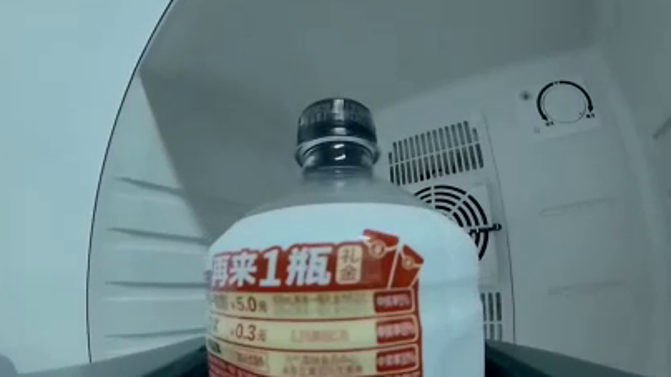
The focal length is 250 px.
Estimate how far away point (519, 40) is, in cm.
15.5
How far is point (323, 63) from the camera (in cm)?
19.7
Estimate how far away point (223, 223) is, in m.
0.231
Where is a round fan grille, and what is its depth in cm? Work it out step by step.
Position in the image: (449, 201)
Opposite edges: (433, 184), (487, 237)
Apparent size = √((487 - 433)² + (237 - 184)²) = 76 px
Real size ≈ 6.3 cm
Depth = focal length × real size / apparent size = 250 × 6.3 / 76 = 20.7 cm
